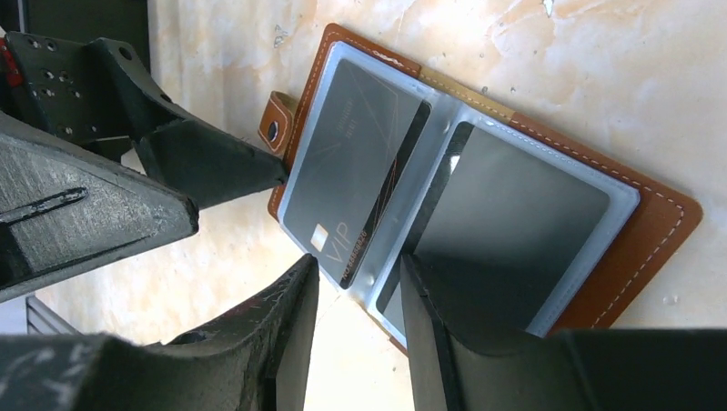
the spot at pixel (x=29, y=115) depth estimate - 0.175 m.
the spot at pixel (x=361, y=155) depth (from camera) - 0.164 m.
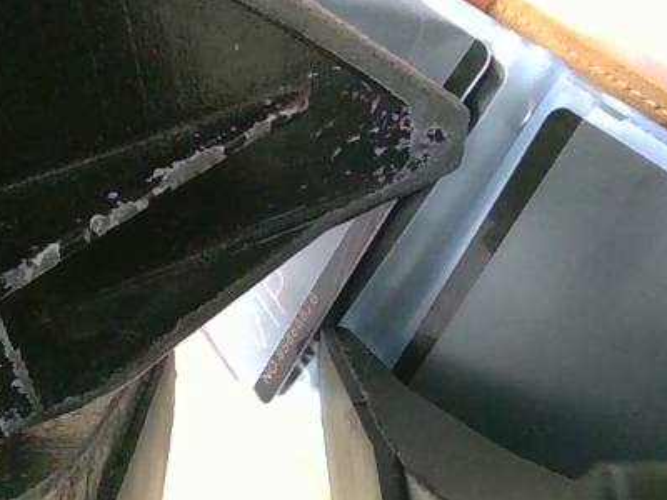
the spot at pixel (x=517, y=274) depth estimate - 0.117 m.
the spot at pixel (x=641, y=325) depth (from camera) - 0.106 m.
